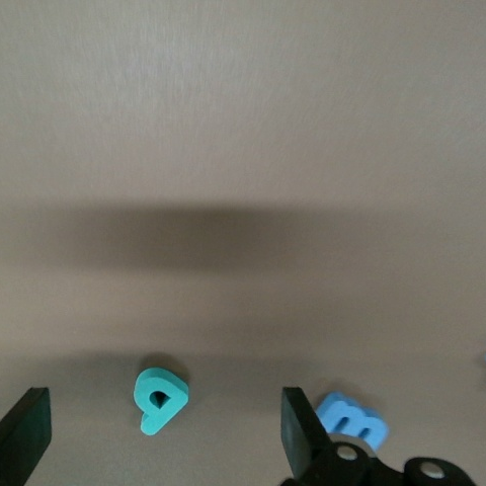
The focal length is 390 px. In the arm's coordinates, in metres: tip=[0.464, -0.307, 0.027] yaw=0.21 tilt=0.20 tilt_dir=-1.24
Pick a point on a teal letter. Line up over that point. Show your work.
Teal letter: pixel (159, 398)
Going straight down, the gripper lands at: (168, 355)
Error right in the picture ≈ -0.006 m
Error up in the picture ≈ -0.023 m
Picture right, in the arm's axes = (cos(yaw), sin(yaw)) = (cos(0.21), sin(0.21)) = (0.978, 0.208)
Picture up, in the arm's axes = (-sin(yaw), cos(yaw)) = (-0.208, 0.978)
Move = error right × picture right + error up × picture up = -0.006 × (0.978, 0.208) + (-0.023) × (-0.208, 0.978) = (-0.001, -0.024) m
Target = tip + move = (0.464, -0.307) + (-0.001, -0.024) = (0.463, -0.331) m
Distance to move = √((-0.001)² + (-0.024)²) = 0.024 m
Lined up before moving (within 0.02 m)? 0.024 ≥ 0.02, so no
